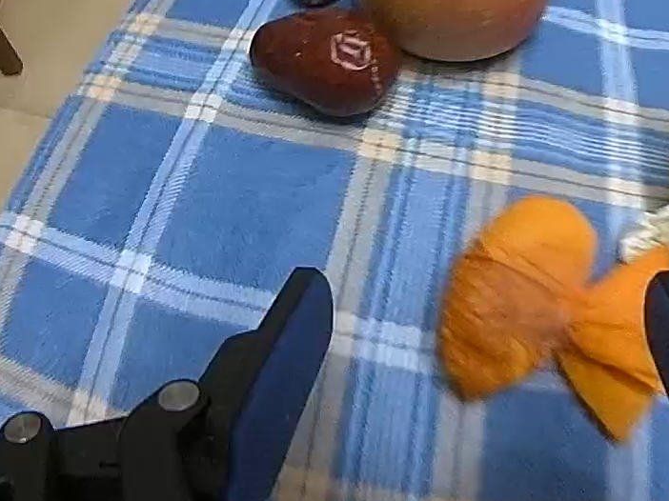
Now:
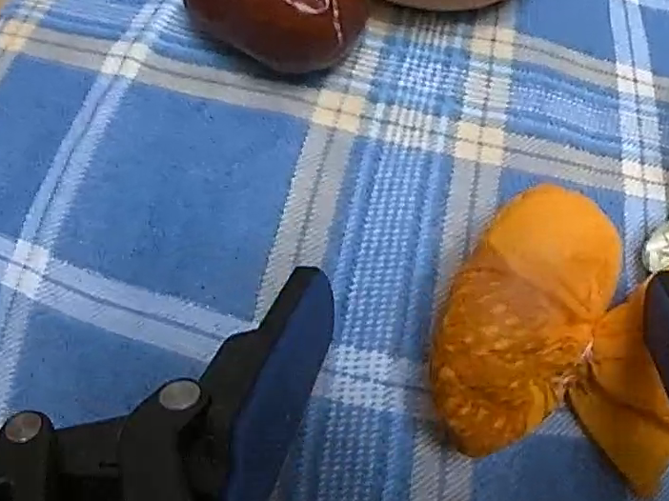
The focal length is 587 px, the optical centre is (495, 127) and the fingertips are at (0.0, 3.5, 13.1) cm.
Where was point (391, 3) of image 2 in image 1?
[418, 57]
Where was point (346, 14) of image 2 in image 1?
[382, 69]
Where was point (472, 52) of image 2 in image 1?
[484, 95]
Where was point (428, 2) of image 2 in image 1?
[447, 55]
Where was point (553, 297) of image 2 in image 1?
[530, 278]
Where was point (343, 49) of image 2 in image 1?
[381, 96]
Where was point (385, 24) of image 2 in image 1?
[414, 73]
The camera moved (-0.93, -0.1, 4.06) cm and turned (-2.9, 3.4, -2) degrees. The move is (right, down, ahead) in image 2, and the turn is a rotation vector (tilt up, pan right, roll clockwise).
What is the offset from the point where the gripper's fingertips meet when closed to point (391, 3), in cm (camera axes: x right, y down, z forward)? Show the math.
Same point in image 1: (418, 57)
Lens distortion: too large to triangulate
Depth ~ 17.7 cm
Right of the camera ~ -3.2 cm
Down from the camera ~ -3.9 cm
From the fingertips = (right, down, depth) - fingertips = (-3.2, -3.9, 17.7) - (0.0, 3.5, 13.1) = (-3.2, -7.4, 4.6) cm
Would the fingertips close on that exact spot? no
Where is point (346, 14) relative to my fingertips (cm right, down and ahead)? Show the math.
Same point in image 1: (382, 69)
Lens distortion: too large to triangulate
Depth ~ 14.2 cm
Right of the camera = (x - centre x) * depth / focal length = (346 - 495) * 14.2 / 587 = -3.6 cm
Down from the camera = (y - centre y) * depth / focal length = (14 - 127) * 14.2 / 587 = -2.7 cm
From the fingertips = (right, down, depth) - fingertips = (-3.6, -2.7, 14.2) - (0.0, 3.5, 13.1) = (-3.6, -6.2, 1.1) cm
Would the fingertips close on that exact spot? no
